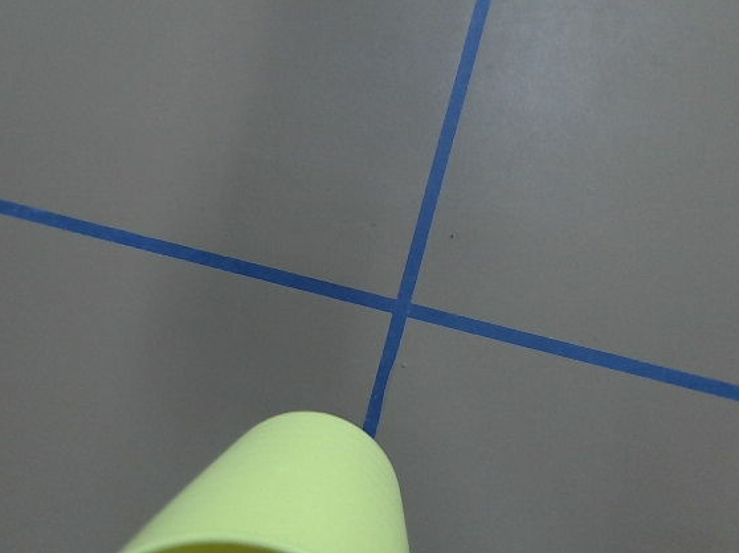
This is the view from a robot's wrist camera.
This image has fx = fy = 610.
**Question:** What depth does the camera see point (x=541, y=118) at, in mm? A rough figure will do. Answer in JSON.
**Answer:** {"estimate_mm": 430}

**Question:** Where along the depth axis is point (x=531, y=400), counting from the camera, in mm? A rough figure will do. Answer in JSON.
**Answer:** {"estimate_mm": 415}

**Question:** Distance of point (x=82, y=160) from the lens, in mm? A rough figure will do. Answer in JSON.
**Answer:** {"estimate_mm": 431}

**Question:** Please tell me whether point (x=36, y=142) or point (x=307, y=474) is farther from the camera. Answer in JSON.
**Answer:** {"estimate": "point (x=36, y=142)"}

